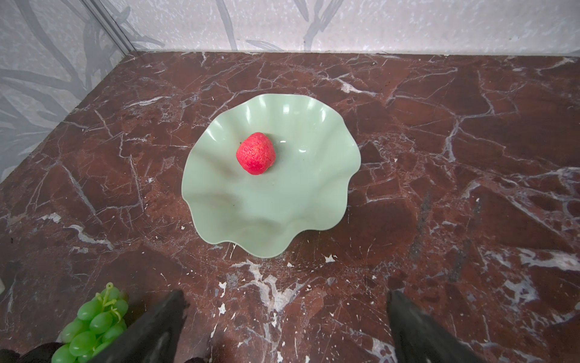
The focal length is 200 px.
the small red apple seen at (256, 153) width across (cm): 5
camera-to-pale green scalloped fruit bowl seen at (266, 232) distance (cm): 25
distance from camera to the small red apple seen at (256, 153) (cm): 29
